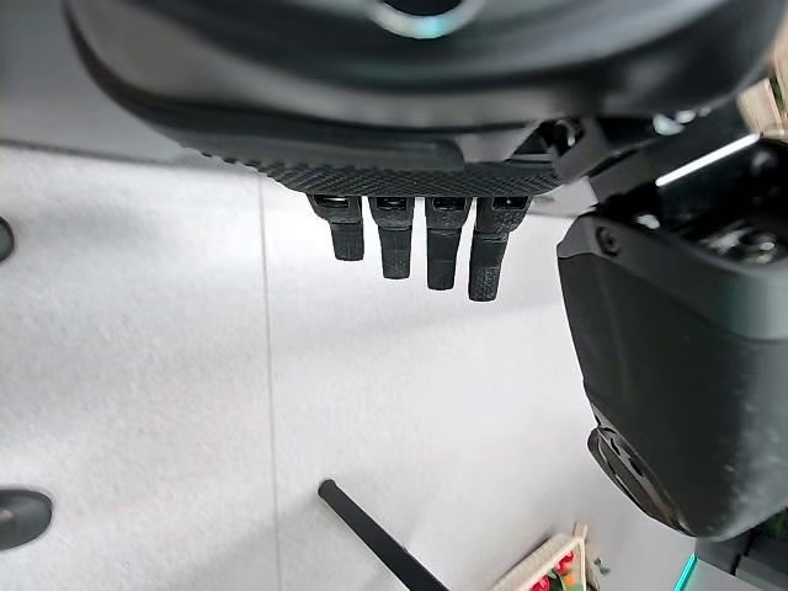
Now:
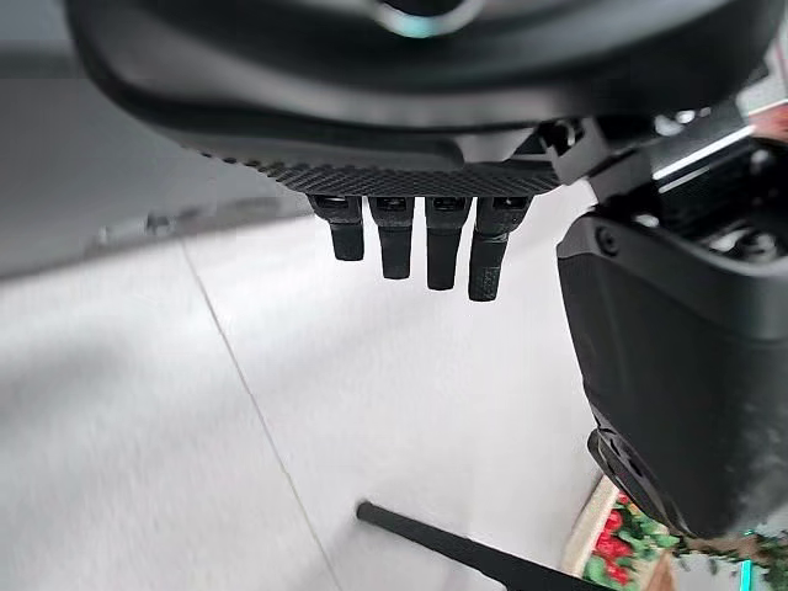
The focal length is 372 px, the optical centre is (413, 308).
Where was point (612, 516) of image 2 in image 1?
[541, 581]
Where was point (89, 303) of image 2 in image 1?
[157, 202]
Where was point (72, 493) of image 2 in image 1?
[75, 375]
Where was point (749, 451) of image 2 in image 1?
on the gripper
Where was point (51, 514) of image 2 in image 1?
[49, 388]
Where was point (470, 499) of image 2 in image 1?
[424, 514]
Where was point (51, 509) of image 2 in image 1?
[51, 383]
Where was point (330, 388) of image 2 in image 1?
[341, 364]
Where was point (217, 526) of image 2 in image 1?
[193, 454]
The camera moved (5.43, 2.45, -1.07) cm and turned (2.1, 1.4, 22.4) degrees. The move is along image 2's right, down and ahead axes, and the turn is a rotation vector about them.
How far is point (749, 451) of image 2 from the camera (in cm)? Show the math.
Match in image 1: it moves with the camera, so can't triangulate
Estimated depth ~ 5.9 cm
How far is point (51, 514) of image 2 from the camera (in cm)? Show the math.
Match in image 1: (49, 388)
Lens distortion: too large to triangulate
Estimated depth ~ 39.7 cm
